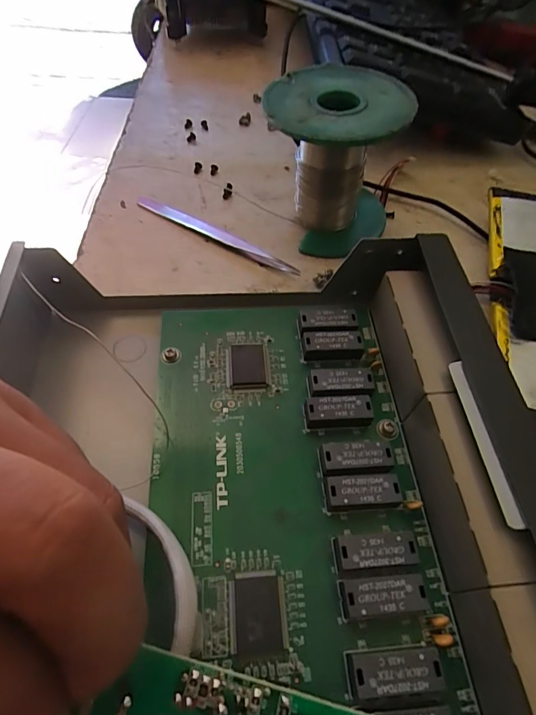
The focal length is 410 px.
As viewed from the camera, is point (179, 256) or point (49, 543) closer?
point (49, 543)

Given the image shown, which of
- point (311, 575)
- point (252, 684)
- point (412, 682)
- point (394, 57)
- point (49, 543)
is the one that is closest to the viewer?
point (49, 543)

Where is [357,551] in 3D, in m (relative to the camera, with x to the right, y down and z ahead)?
(0.028, 0.061, 0.130)

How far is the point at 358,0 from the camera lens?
0.301 meters

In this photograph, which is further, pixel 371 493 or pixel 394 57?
pixel 394 57

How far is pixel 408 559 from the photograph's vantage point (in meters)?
0.130

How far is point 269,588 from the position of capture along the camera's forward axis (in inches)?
5.11

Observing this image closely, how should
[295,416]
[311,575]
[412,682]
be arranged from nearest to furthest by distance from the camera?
[412,682], [311,575], [295,416]

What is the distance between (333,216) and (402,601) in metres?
0.178

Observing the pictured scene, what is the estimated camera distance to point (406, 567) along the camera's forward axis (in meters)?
0.128

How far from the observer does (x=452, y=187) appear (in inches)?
10.42

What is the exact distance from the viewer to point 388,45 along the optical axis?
0.869 ft

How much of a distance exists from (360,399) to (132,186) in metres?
0.186

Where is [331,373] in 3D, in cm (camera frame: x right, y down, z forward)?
(2.5, 0.6, 16.4)

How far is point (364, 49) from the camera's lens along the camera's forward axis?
25.2cm

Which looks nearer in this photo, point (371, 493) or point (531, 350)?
point (371, 493)

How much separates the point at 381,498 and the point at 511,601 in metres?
0.043

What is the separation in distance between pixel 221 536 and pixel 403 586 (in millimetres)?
59

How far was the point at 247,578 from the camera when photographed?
0.131 meters

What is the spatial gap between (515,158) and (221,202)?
0.207 metres

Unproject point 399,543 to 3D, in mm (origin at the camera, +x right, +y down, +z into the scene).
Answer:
(42, 59, 132)

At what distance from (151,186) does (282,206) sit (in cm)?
7.9

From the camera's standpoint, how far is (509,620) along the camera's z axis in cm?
10.7
